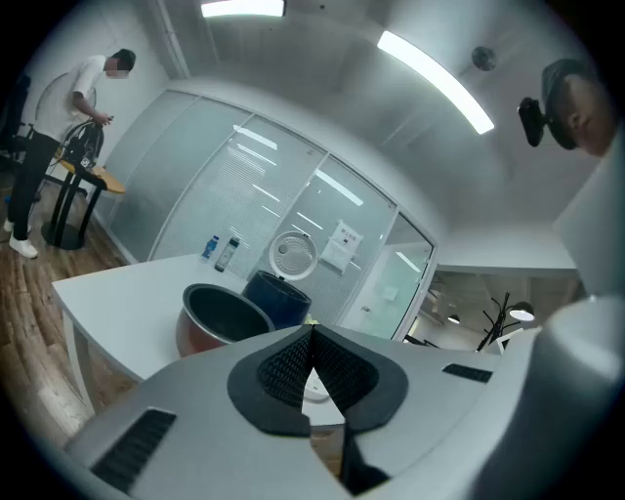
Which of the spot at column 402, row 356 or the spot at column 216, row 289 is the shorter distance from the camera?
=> The spot at column 402, row 356 is nearer.
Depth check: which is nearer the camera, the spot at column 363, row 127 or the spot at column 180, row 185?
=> That would be the spot at column 180, row 185.
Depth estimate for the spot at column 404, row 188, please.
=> I'd say 1.72 m.
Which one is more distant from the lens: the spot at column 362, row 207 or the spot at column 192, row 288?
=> The more distant is the spot at column 362, row 207.
